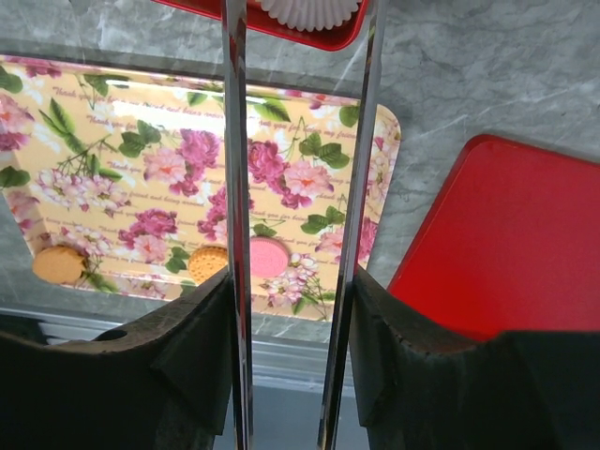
### Cutting the photo along a vertical line between the golden cookie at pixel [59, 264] and the red lid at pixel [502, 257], which half, left or right, would the golden cookie end up in?
left

### If the gripper's shell got scuffed by the red lid, which side, left or right in the camera's view, would the scuff most likely be on?
right

### Would a rightward sideways sweep of the gripper, in the camera's view, be the direction that could clip the golden cookie?
no

### Which border of the frame, right or left, lies nearest the tray at pixel [113, 155]?
left

